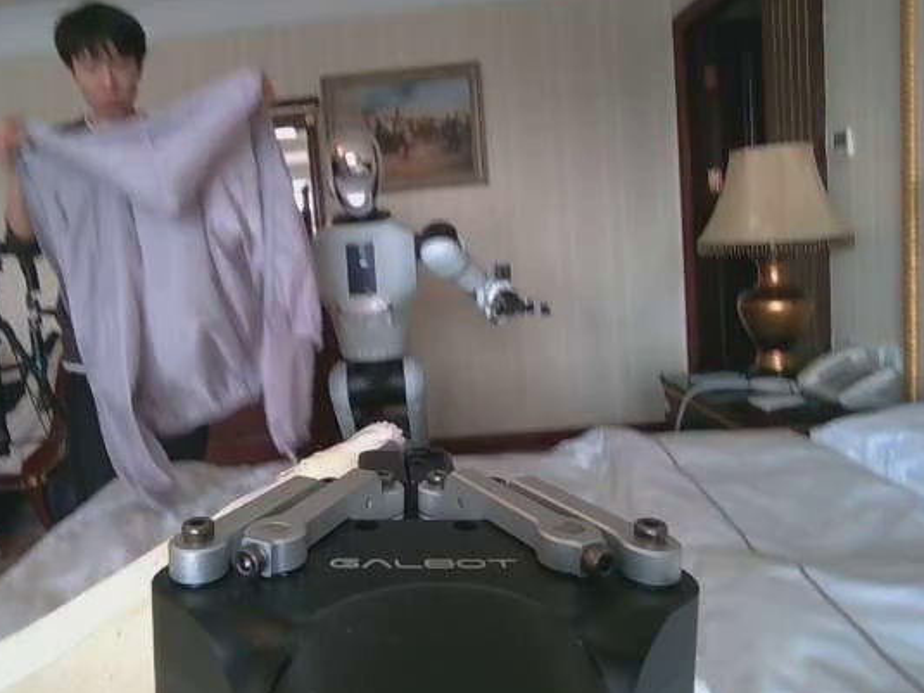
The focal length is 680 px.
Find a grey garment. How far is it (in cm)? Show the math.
Position in the image: (173, 241)
Endpoints: (74, 325), (310, 257)
Apparent span = √((310 - 74)² + (325 - 257)²) = 246 px
Actual span ≈ 47.6 cm
Distance from the camera = focal length · actual span / apparent span = 680 · 47.6 / 246 = 131.6 cm
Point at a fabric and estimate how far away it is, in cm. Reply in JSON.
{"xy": [814, 578], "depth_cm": 82.3}
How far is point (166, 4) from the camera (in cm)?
349.6
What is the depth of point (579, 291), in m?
3.496
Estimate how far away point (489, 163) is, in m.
3.471
